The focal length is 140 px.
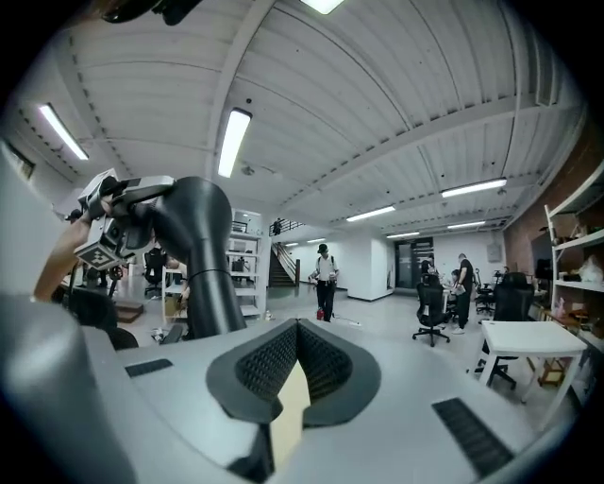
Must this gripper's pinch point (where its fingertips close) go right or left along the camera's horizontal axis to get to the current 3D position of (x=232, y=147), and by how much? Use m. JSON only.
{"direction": "left", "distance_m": 0.771}

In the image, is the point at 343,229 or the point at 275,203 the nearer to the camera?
the point at 275,203

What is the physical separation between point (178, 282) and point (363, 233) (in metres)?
5.83

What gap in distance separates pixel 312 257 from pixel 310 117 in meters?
5.03

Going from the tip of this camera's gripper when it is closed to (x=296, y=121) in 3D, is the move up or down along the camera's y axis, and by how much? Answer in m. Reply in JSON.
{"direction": "up", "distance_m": 1.595}

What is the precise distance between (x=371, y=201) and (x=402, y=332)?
3060 mm

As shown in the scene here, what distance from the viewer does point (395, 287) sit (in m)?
5.94

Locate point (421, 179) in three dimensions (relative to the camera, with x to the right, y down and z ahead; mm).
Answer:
(2355, -1348, 2101)

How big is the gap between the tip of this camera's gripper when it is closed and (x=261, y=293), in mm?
3614

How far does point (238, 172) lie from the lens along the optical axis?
8.038 ft

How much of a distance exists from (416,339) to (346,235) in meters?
4.28

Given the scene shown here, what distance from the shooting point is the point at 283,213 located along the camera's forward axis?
13.589 feet

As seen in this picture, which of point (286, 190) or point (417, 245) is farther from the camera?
point (417, 245)

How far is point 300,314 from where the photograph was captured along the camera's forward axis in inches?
136.69

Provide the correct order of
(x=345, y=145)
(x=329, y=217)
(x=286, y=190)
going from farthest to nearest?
(x=329, y=217)
(x=286, y=190)
(x=345, y=145)

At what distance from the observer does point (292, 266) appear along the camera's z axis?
597.3 cm

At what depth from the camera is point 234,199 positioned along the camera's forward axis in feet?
11.19

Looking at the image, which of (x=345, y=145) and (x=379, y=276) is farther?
(x=379, y=276)

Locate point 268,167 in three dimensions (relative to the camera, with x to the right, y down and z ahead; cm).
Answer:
(-54.4, -145.3, 232.9)

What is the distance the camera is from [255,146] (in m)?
1.80

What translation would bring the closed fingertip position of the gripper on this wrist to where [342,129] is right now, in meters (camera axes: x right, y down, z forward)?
(0.549, -1.563, 1.346)

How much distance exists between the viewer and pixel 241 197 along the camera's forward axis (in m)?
3.48

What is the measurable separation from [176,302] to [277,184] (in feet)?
10.53

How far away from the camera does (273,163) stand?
219.8cm

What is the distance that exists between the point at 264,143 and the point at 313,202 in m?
2.14

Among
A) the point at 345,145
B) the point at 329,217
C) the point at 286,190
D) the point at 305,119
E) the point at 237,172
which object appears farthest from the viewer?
the point at 329,217

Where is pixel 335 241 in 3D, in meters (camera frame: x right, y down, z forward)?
(1.546, -0.322, 5.945)
